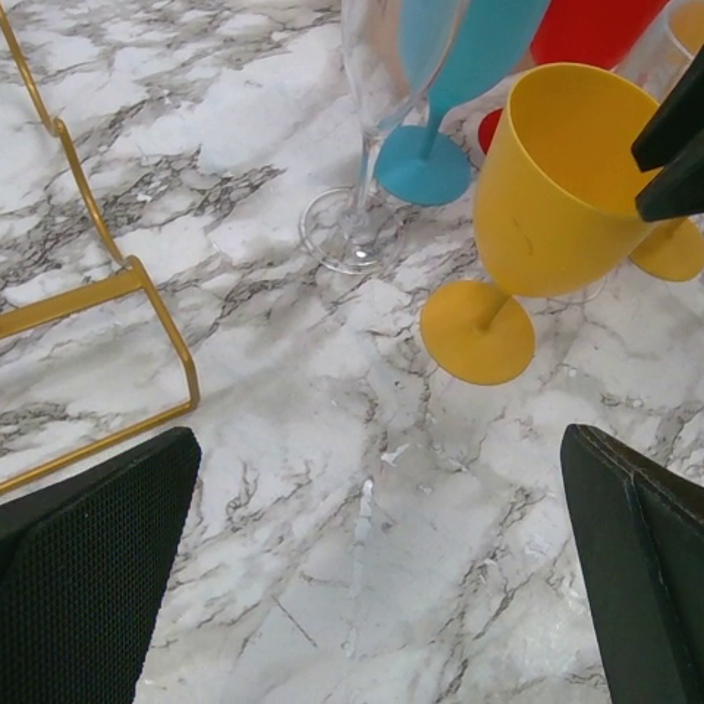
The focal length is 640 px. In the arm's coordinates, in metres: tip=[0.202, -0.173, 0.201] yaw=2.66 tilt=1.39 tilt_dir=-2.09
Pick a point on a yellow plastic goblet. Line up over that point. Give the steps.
Yellow plastic goblet: at (561, 226)
Where the gripper would land: (311, 584)
Error right in the image ~ 0.078 m
Error up in the image ~ 0.113 m
Image right, in the arm's axes = (cos(yaw), sin(yaw)) = (cos(2.66), sin(2.66)) = (-0.886, 0.463)
Image up, in the arm's axes = (-sin(yaw), cos(yaw)) = (-0.463, -0.886)
Move = error right * image right + error up * image up = 0.078 * (-0.886, 0.463) + 0.113 * (-0.463, -0.886) = (-0.121, -0.064) m
Goal = tip + move = (0.202, -0.173) + (-0.121, -0.064) = (0.081, -0.237) m
Length of the move = sqrt((-0.121)**2 + (-0.064)**2) = 0.137 m
Lined up already (within 0.02 m)? 0.137 >= 0.02, so no
